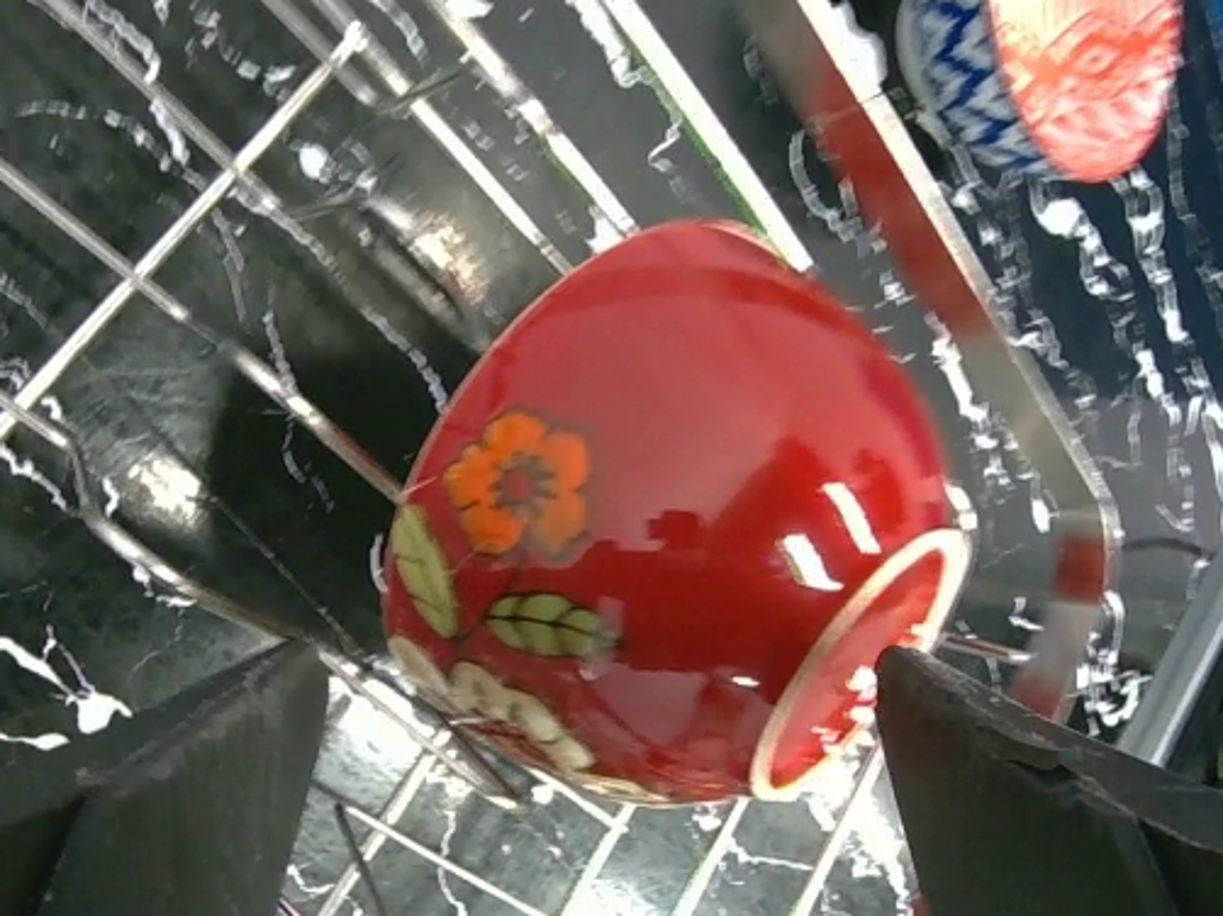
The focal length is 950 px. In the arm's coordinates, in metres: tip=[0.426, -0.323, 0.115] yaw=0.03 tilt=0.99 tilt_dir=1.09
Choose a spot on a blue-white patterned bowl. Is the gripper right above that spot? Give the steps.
Blue-white patterned bowl: pixel (965, 54)
Spot straight below the gripper: (602, 660)
Error right in the image ≈ 0.171 m
Error up in the image ≈ 0.160 m
Image right, in the arm's axes = (cos(yaw), sin(yaw)) = (cos(0.03), sin(0.03)) = (1.000, 0.030)
Image up, in the arm's axes = (-sin(yaw), cos(yaw)) = (-0.030, 1.000)
Move = error right * image right + error up * image up = 0.171 * (1.000, 0.030) + 0.160 * (-0.030, 1.000) = (0.166, 0.165) m
Goal = tip + move = (0.426, -0.323) + (0.166, 0.165) = (0.592, -0.158) m
Length of the move = sqrt(0.166^2 + 0.165^2) = 0.234 m
Lined up (within 0.02 m)? 0.234 >= 0.02, so no
